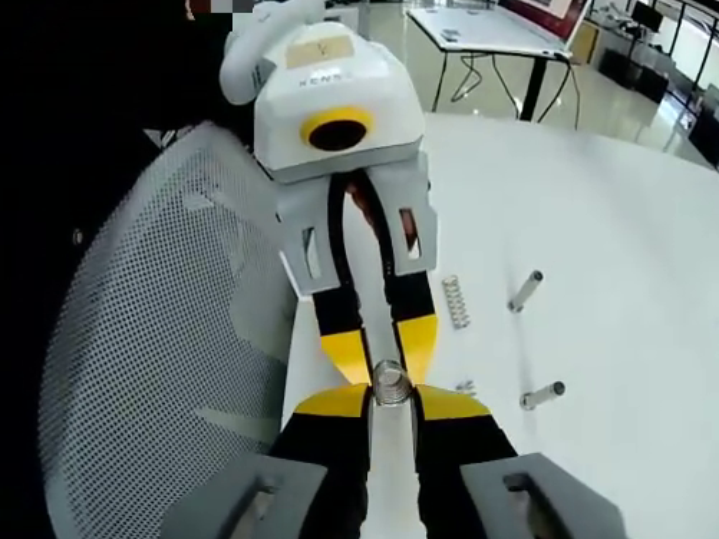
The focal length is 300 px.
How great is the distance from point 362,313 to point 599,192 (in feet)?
1.468

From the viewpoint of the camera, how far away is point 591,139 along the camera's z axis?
47.1cm

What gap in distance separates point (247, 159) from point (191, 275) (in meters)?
0.135

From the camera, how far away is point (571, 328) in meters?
0.265

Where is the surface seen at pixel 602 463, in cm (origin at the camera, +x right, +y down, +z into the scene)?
(22.4, 18.5, 17.2)

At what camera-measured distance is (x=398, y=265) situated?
0.496 ft

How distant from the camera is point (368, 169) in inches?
5.61

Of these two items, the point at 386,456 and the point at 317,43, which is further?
the point at 386,456

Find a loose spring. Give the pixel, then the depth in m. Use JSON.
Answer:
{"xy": [454, 298], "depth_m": 0.297}

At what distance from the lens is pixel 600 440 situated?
0.613ft

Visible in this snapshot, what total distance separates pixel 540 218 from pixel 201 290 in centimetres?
41.3

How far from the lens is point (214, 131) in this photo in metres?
0.241

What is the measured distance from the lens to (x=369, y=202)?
15.8cm

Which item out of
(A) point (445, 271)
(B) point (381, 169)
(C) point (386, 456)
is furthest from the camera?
(A) point (445, 271)

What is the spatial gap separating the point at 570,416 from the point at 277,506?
0.922 ft

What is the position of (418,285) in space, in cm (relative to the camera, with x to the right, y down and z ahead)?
(3.0, 0.8, 15.2)

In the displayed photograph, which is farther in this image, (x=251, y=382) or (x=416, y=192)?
(x=251, y=382)

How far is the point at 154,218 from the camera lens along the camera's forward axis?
0.195m
